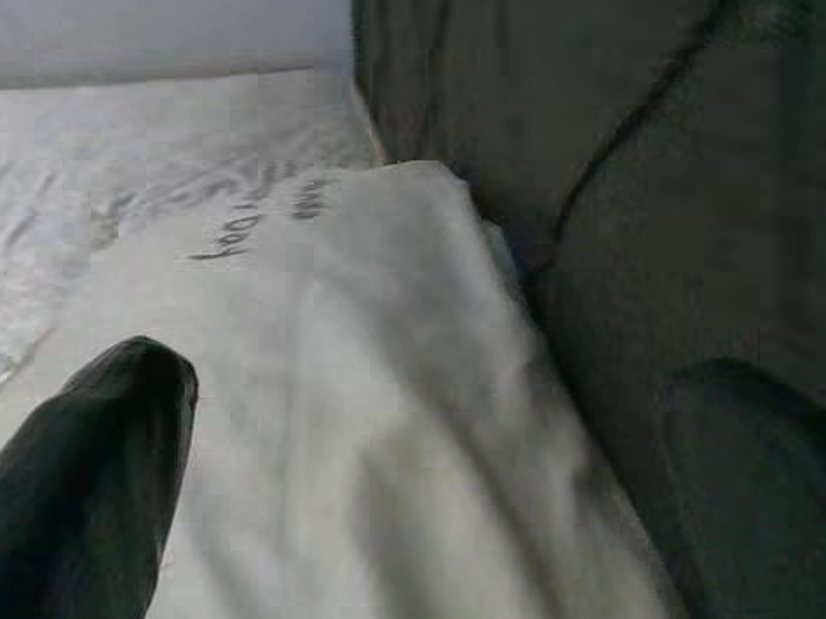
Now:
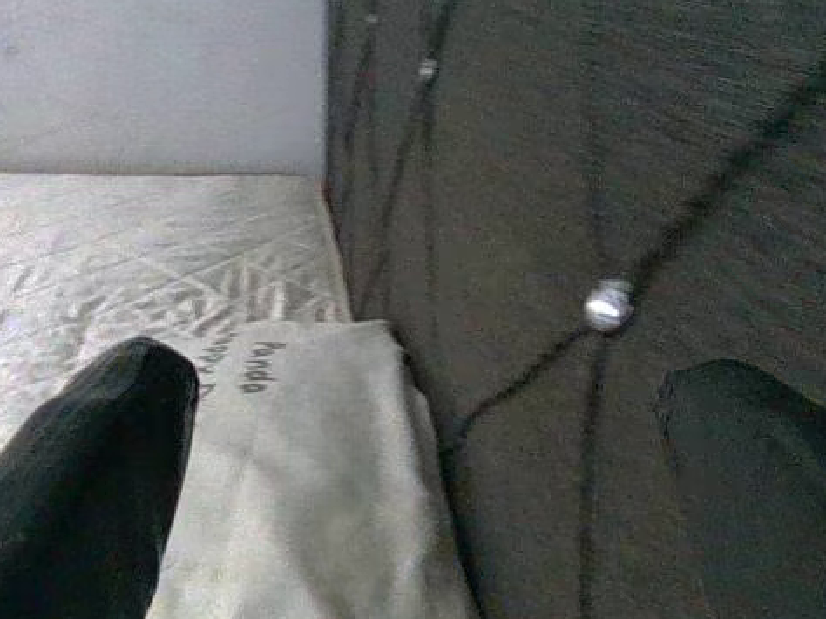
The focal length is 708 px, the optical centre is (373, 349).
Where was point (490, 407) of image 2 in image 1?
[600, 173]
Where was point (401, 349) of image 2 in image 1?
[466, 183]
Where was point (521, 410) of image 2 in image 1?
[653, 144]
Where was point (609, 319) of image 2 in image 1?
out of view
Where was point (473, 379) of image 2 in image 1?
[571, 156]
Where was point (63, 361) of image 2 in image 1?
[97, 257]
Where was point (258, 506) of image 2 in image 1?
[328, 316]
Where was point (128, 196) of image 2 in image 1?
[150, 100]
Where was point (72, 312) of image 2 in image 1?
[103, 210]
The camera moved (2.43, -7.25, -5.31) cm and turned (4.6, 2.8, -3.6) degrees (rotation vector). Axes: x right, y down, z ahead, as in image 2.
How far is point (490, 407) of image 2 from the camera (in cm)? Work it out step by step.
Match in image 1: (600, 173)
Lens distortion: small
With the camera's turn undone = (600, 173) rotated by (-4.6, -2.8, 3.6) degrees = (568, 247)
Shift in y = 247 - 407 = -160 px
Pixels from centre = 247 - 349 = -102 px
Depth = (focal length * move down - pixels from centre * move ahead) / shift = (708 * (-7.25) - (-102) * (-5.31)) / (-160) = (-5133 - 541.62) / (-160) = -5674.62 / (-160) = 35.5 cm
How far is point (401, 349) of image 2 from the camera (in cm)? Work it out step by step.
Match in image 1: (466, 183)
Lens distortion: small
With the camera's turn undone = (466, 183) rotated by (-4.6, -2.8, 3.6) degrees = (438, 248)
Shift in y = 248 - 349 = -101 px
Pixels from centre = 248 - 349 = -101 px
Depth = (focal length * move down - pixels from centre * move ahead) / shift = (708 * (-7.25) - (-101) * (-5.31)) / (-101) = (-5133 - 536.31) / (-101) = -5669.31 / (-101) = 56.1 cm
